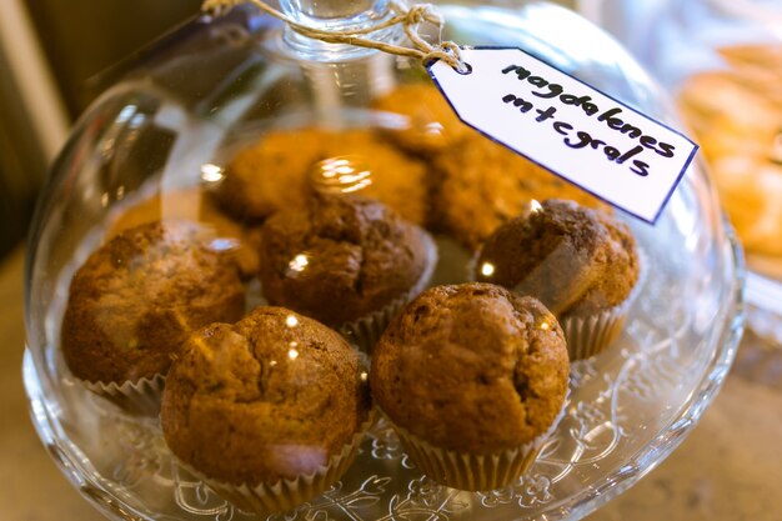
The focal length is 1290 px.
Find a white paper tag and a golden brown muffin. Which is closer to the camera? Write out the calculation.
White paper tag: pixel (567, 128), depth ≈ 40.3 cm
Golden brown muffin: pixel (307, 161), depth ≈ 48.0 cm
Compare the depths: 40.3 < 48.0
Closer to the camera: white paper tag
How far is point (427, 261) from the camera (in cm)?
45.4
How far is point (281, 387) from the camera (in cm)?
38.3
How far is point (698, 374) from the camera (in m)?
0.442
